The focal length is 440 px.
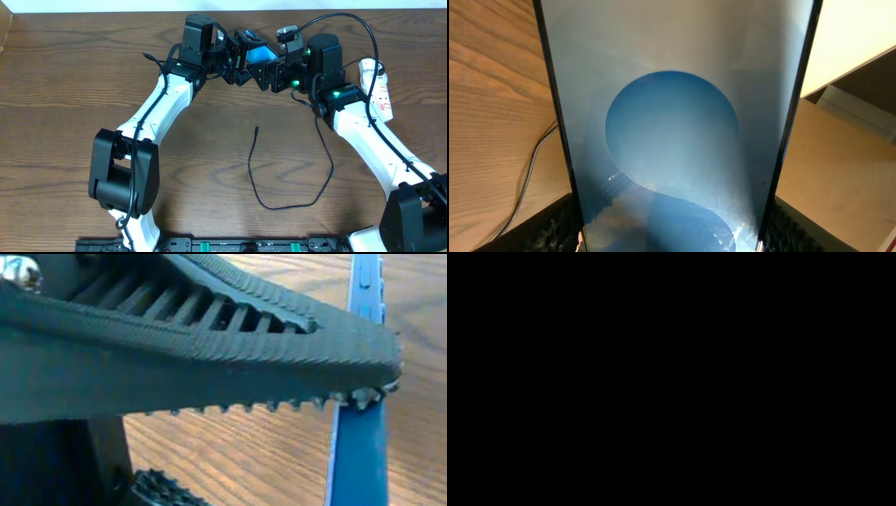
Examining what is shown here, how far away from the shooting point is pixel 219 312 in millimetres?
81

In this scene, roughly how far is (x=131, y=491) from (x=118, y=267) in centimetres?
8.5

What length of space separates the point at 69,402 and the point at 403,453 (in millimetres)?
283

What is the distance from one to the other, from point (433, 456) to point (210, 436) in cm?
19.0

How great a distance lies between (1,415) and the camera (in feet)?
0.21

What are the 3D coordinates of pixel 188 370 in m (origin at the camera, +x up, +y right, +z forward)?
(0.001, -0.005, 0.063)

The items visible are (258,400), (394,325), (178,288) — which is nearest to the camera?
(258,400)

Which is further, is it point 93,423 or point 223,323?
point 93,423

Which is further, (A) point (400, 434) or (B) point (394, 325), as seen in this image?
(B) point (394, 325)

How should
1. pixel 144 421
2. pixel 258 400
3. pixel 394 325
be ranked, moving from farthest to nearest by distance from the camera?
1. pixel 144 421
2. pixel 394 325
3. pixel 258 400

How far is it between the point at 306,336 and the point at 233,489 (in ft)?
0.98

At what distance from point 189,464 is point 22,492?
294 mm

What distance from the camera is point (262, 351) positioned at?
0.216 feet

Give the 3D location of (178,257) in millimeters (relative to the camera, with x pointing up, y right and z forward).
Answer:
(23, -8, 87)

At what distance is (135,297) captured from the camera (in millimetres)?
85

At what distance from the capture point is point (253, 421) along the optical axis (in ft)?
1.26

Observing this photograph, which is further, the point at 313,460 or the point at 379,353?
the point at 313,460

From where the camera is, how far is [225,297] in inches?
3.25

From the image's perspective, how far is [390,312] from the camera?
373 mm

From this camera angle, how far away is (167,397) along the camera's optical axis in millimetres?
65

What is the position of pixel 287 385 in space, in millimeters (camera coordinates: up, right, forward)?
(-1, 10, 67)

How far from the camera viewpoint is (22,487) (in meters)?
0.10

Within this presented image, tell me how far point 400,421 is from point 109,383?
0.29m
